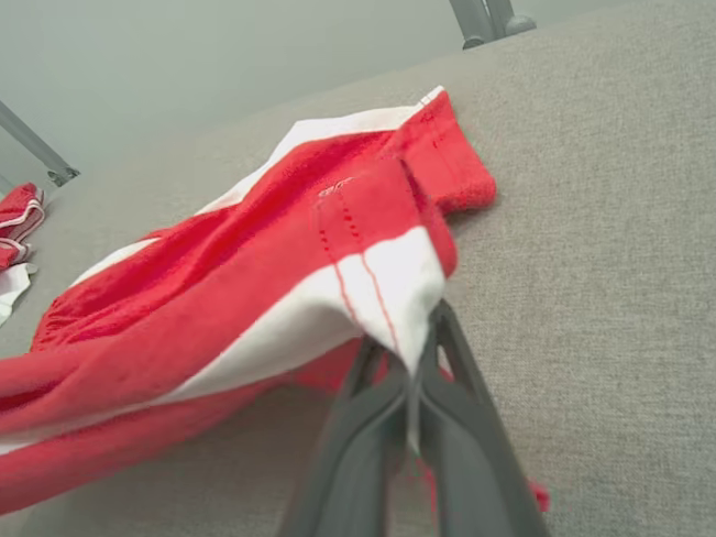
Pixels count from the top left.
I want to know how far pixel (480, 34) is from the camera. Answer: Approximately 69.3 centimeters
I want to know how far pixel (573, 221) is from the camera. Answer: Approximately 24.3 centimeters
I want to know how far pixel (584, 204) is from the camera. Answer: Approximately 24.6 centimeters
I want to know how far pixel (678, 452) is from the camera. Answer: Approximately 16.7 centimeters
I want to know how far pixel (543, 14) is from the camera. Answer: Approximately 65.5 centimeters
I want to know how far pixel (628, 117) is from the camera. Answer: Approximately 26.9 centimeters
